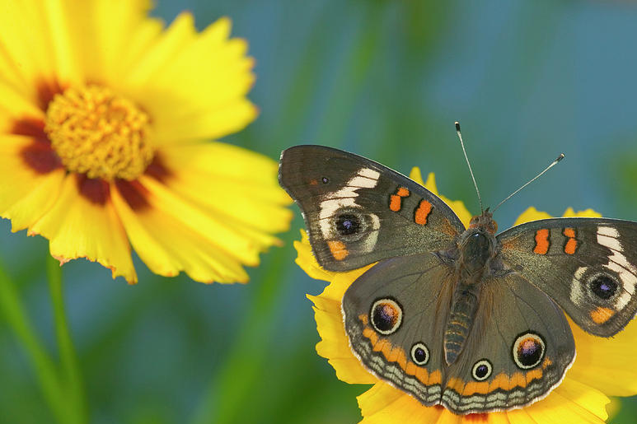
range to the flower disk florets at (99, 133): 15 cm
